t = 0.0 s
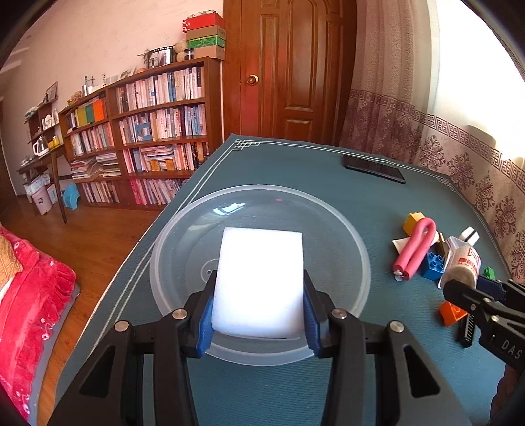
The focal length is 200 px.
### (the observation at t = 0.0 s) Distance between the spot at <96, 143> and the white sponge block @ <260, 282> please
1.893 meters

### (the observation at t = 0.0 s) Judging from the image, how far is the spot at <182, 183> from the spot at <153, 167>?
0.268 meters

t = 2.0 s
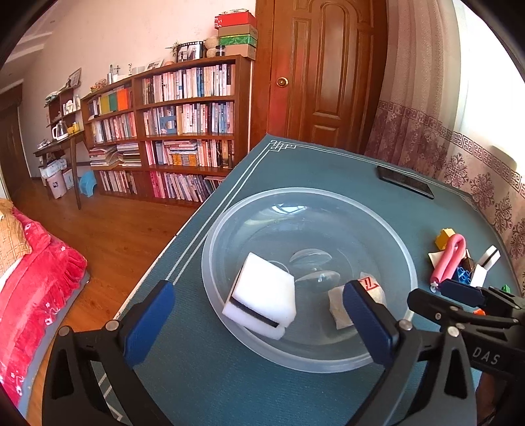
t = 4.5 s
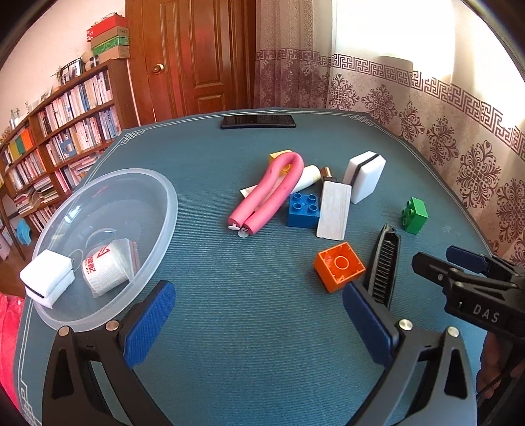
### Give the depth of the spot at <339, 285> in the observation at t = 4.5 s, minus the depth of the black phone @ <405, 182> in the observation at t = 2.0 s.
-0.244 meters

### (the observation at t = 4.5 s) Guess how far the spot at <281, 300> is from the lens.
0.154 meters

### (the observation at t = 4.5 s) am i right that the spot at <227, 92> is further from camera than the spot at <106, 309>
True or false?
true

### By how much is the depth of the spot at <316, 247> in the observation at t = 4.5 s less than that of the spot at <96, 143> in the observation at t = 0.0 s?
0.997 meters

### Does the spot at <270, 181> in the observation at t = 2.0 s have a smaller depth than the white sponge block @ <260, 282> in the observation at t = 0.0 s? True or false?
false

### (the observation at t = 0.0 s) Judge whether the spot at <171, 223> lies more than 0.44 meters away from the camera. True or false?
false

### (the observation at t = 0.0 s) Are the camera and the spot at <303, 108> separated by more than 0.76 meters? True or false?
true

